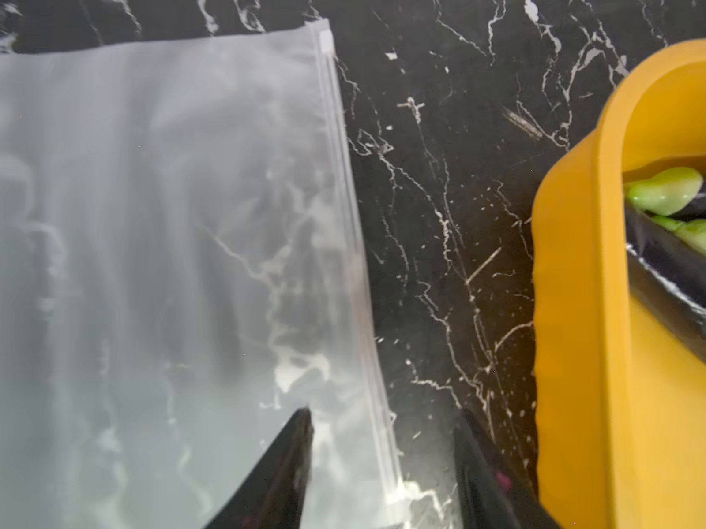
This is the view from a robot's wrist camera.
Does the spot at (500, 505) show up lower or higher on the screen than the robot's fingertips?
lower
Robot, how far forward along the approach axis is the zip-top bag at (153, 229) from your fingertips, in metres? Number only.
0.077
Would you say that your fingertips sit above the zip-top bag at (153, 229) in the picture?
no
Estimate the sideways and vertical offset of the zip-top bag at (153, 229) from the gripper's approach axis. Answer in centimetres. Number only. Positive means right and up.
-11.6, 3.3
